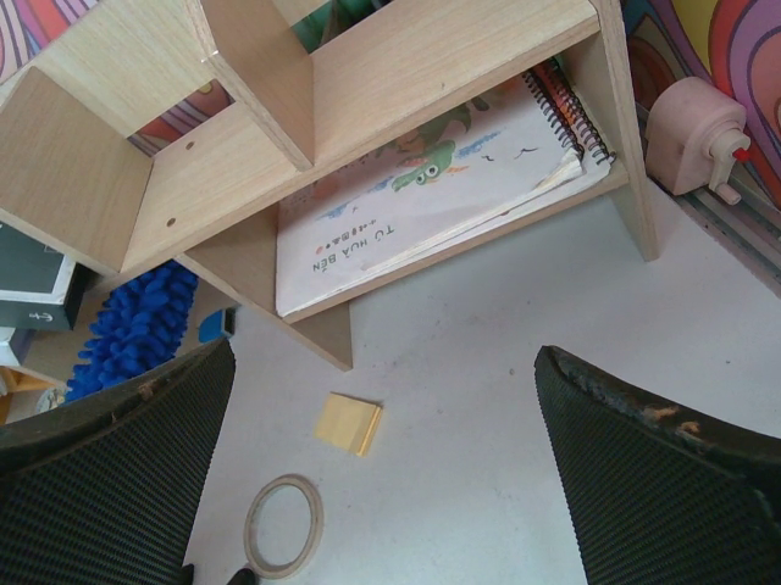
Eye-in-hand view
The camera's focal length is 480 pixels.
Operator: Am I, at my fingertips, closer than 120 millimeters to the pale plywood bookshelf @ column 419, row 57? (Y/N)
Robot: N
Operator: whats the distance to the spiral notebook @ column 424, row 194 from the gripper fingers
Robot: About 282 millimeters
